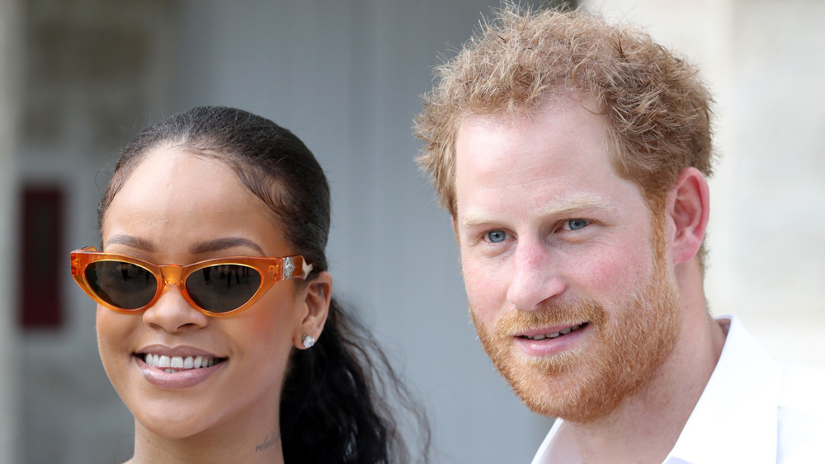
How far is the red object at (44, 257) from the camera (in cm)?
489.8
